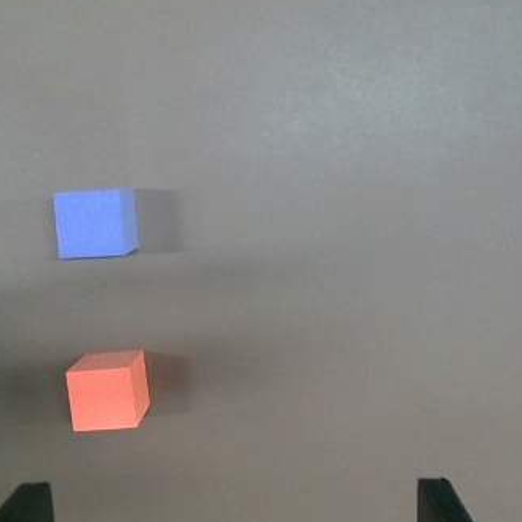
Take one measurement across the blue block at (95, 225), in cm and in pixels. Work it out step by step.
Physical size ≈ 6.0 cm
Endpoints: (93, 190), (98, 256)
Size in the image = sqrt((98 - 93)^2 + (256 - 190)^2) = 66 px
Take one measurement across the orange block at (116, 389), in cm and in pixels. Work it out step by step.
Physical size ≈ 7.5 cm
Endpoints: (68, 395), (147, 386)
Size in the image = sqrt((147 - 68)^2 + (395 - 386)^2) = 80 px
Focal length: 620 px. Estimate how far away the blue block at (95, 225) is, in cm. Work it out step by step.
Depth = focal length * physical size / size in the image = 620 * 6.0 / 66 = 56.4 cm
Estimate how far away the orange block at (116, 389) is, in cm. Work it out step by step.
Depth = focal length * physical size / size in the image = 620 * 7.5 / 80 = 58.1 cm
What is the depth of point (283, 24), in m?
0.584
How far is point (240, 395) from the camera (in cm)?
64.6
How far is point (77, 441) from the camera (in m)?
0.656
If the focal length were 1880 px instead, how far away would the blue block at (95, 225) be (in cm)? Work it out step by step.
Depth = focal length * physical size / size in the image = 1880 * 6.0 / 66 = 170.9 cm
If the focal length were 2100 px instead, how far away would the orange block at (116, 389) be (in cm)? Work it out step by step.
Depth = focal length * physical size / size in the image = 2100 * 7.5 / 80 = 196.9 cm
